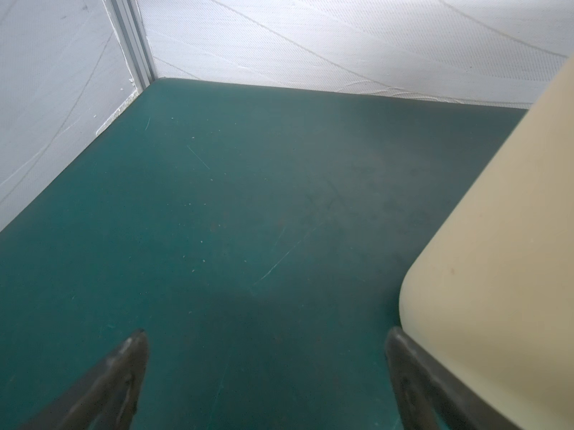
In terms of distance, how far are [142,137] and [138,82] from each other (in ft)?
0.57

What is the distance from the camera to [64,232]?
202 millimetres

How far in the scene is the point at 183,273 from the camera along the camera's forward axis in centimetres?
18.7

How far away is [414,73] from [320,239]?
31.1cm

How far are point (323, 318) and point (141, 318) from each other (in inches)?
5.09

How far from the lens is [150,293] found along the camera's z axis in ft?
0.58

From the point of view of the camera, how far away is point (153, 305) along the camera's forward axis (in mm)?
171

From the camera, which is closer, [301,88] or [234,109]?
[234,109]

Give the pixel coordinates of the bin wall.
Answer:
(521,224)

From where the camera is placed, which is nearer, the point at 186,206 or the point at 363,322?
the point at 363,322

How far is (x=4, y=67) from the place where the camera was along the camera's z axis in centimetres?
21.2

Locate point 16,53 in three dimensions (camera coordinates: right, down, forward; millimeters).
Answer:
(-280, -157, 220)

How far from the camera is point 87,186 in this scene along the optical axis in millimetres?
236

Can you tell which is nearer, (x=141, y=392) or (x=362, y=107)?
(x=141, y=392)

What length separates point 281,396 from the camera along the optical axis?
0.481 feet

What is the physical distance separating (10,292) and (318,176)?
279 mm

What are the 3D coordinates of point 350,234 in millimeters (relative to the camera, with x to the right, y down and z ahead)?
(55, 16, 219)

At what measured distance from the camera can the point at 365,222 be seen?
0.748 feet
